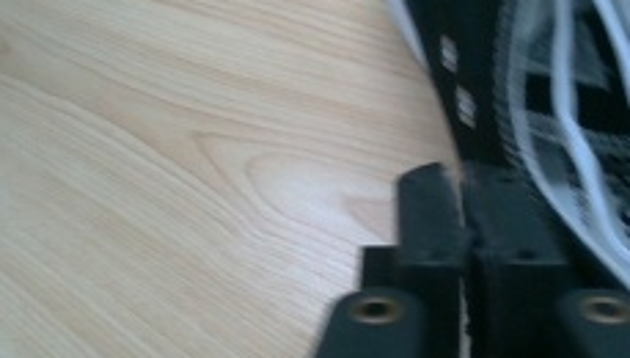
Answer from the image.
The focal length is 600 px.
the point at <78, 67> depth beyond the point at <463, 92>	142 mm
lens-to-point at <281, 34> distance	257 mm
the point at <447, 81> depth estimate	159 mm
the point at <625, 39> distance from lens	110 mm
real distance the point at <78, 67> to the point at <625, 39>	244 mm
